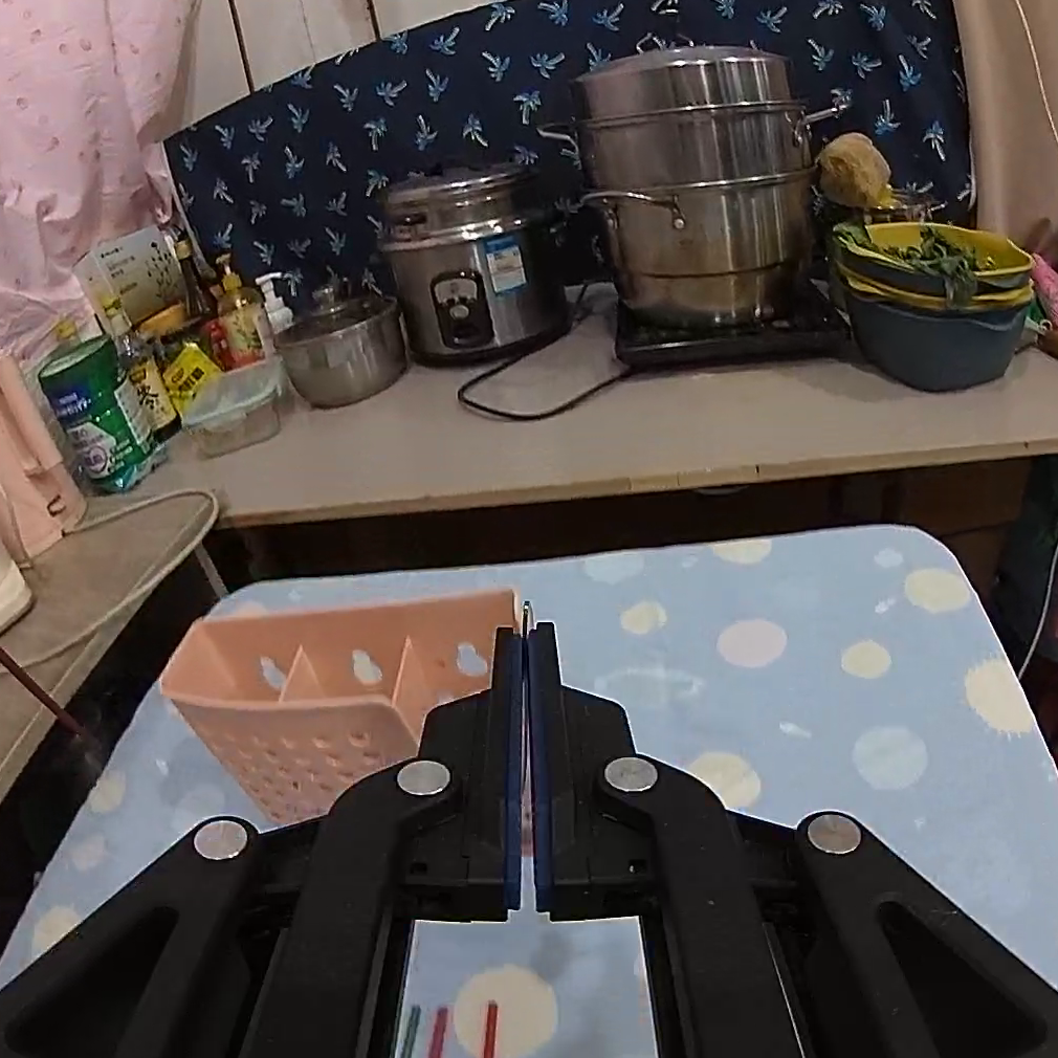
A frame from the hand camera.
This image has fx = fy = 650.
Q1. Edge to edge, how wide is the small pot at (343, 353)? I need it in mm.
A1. Around 172 millimeters

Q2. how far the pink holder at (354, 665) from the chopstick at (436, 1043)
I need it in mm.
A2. Around 210 millimeters

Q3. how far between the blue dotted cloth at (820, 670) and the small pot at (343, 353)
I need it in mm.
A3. Around 702 millimeters

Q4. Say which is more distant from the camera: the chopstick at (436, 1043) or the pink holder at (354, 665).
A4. The pink holder

